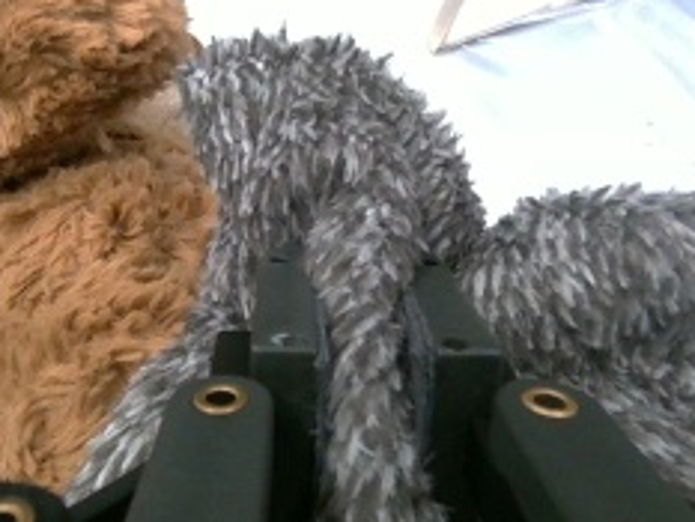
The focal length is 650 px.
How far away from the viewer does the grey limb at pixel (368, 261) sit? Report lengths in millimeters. Depth: 94 millimeters.
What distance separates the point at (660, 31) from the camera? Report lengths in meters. Roughly 0.384 meters.
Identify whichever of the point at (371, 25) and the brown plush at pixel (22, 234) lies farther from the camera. That would be the point at (371, 25).
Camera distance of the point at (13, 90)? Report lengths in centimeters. It's 15.6 centimeters away.
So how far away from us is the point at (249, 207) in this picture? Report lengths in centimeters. Maybe 11.3 centimeters.
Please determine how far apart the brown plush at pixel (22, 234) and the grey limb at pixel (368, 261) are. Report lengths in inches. roughly 4.2 inches
